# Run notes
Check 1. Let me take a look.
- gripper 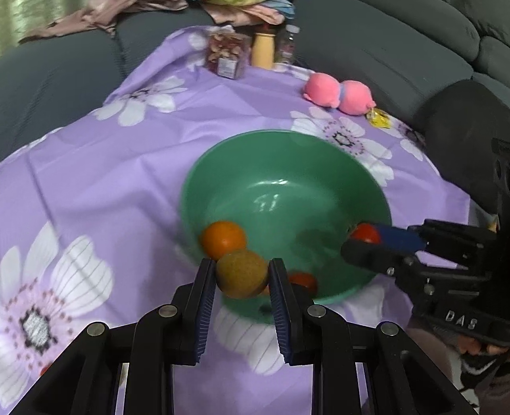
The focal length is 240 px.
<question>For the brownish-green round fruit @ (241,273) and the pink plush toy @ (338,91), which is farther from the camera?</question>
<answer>the pink plush toy</answer>
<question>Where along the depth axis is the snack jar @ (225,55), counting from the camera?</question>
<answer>about 0.508 metres</answer>
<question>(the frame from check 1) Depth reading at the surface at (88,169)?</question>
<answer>about 0.304 metres</answer>
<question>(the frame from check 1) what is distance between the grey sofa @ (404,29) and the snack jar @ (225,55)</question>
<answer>about 0.553 metres</answer>
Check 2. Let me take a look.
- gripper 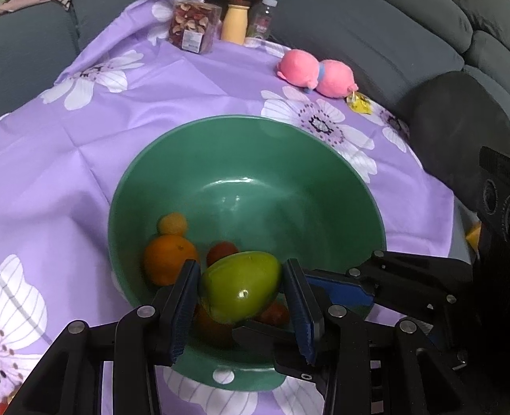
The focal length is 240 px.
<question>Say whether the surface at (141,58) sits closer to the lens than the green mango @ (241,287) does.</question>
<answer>no</answer>
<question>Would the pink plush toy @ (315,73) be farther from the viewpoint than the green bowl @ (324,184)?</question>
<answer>yes</answer>
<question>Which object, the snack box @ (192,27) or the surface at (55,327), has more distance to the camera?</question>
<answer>the snack box @ (192,27)</answer>
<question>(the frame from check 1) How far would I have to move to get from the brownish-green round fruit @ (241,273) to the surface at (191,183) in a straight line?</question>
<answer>about 0.138 metres</answer>
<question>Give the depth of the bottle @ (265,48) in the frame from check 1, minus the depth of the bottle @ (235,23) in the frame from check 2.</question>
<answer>0.100 metres</answer>
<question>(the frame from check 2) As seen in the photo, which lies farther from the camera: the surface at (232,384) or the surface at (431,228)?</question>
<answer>the surface at (431,228)</answer>
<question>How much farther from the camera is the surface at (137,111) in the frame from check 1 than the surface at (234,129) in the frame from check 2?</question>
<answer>0.176 metres</answer>
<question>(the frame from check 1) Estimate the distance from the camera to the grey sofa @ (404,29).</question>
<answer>about 0.489 metres</answer>
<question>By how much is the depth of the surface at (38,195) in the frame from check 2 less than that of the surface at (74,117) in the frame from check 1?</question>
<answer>0.218 metres</answer>
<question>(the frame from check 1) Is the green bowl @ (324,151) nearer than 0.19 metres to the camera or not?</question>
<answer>no</answer>
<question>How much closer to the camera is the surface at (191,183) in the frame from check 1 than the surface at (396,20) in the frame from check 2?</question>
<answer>0.210 metres</answer>
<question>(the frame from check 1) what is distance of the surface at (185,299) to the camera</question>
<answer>about 0.085 metres</answer>
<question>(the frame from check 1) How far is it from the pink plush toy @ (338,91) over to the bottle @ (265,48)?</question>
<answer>about 0.272 metres</answer>
